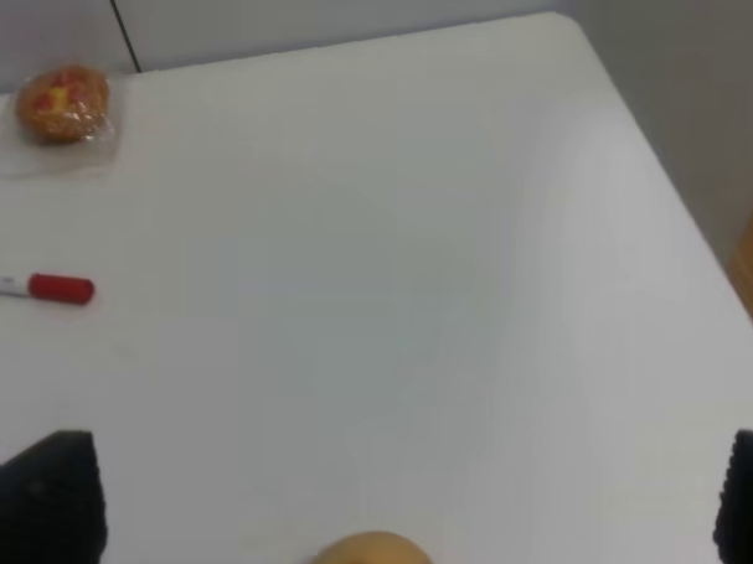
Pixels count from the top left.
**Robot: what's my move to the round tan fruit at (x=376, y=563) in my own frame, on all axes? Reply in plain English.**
The move that takes the tool tip to the round tan fruit at (x=376, y=563), in its own frame, is 0.3 inches left, 6.6 inches down and 6.7 inches forward.

